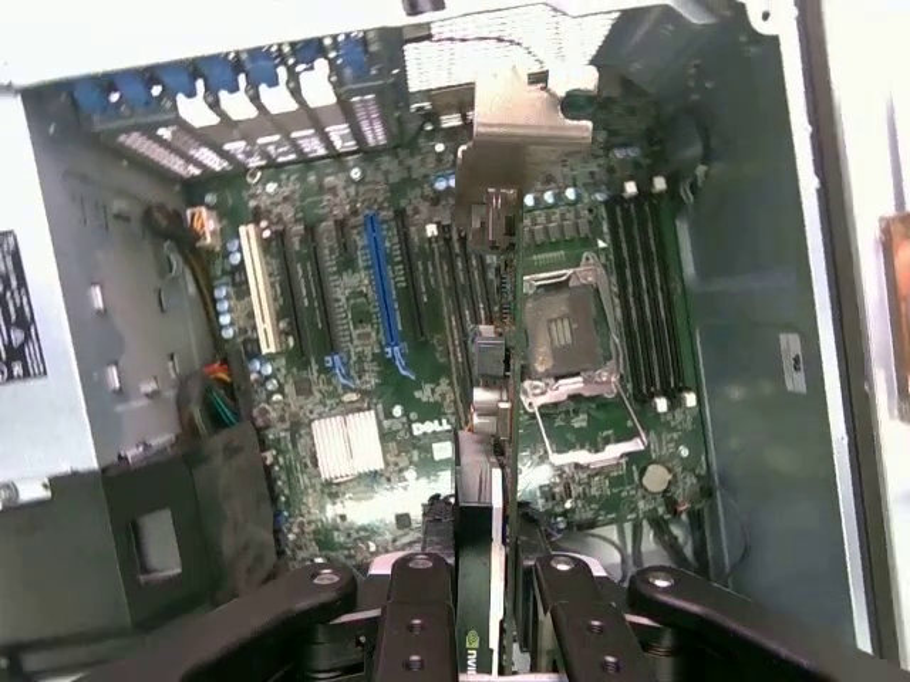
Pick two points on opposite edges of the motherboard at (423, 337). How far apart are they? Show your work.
Real span ≈ 30.4 cm
Endpoints: (247, 365), (683, 296)
Span in pixels = sqrt((683 - 247)^2 + (365 - 296)^2) = 441 px
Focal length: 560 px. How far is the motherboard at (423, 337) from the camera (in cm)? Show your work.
Depth = focal length * real span / span in pixels = 560 * 30.4 / 441 = 38.6 cm
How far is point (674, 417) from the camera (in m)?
0.40
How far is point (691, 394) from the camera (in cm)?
37.8
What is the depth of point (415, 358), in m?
0.39
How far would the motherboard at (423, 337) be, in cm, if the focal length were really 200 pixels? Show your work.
Depth = focal length * real span / span in pixels = 200 * 30.4 / 441 = 13.8 cm
